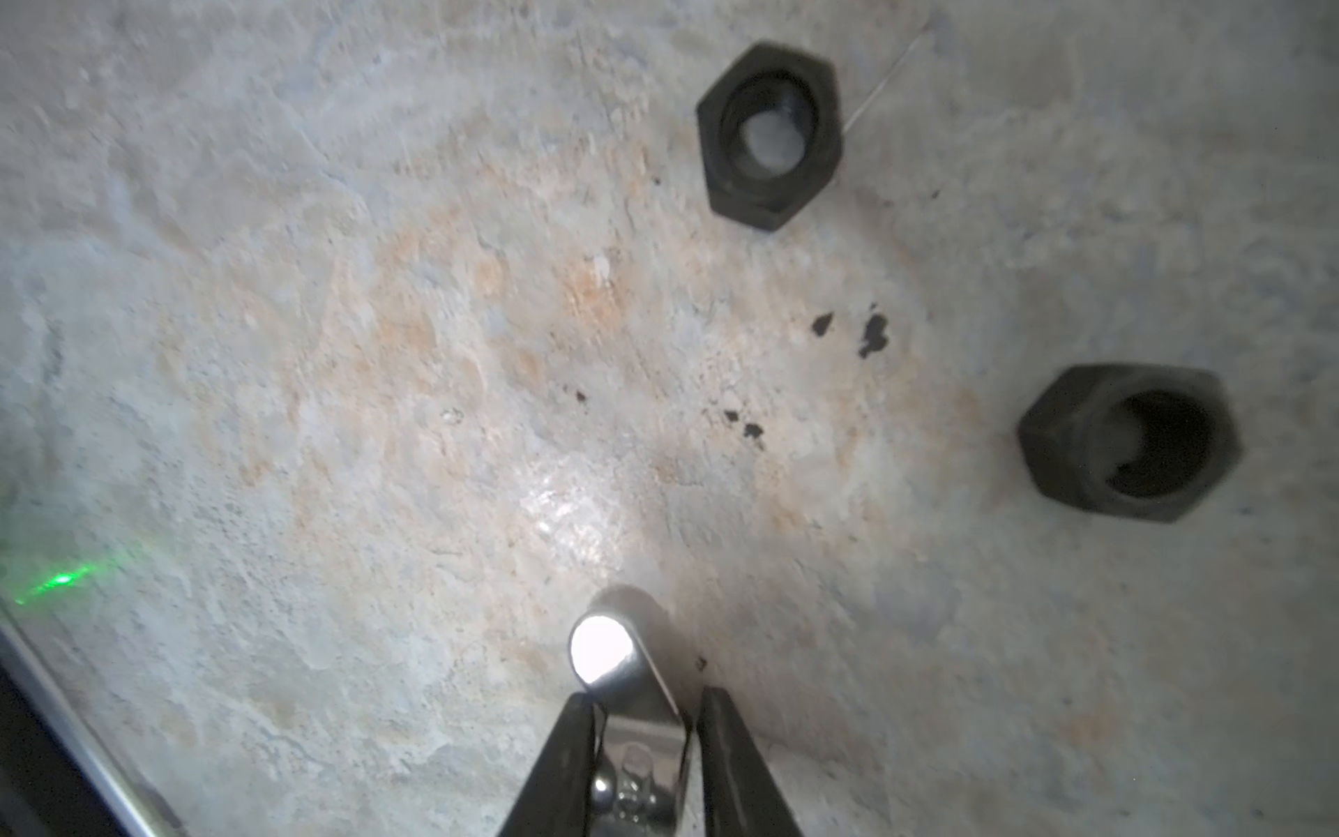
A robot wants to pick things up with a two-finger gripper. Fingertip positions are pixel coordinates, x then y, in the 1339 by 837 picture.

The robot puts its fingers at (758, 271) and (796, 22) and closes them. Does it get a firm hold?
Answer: Yes

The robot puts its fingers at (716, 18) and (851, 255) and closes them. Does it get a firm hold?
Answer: Yes

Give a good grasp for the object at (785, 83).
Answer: [[640, 152], [909, 149]]

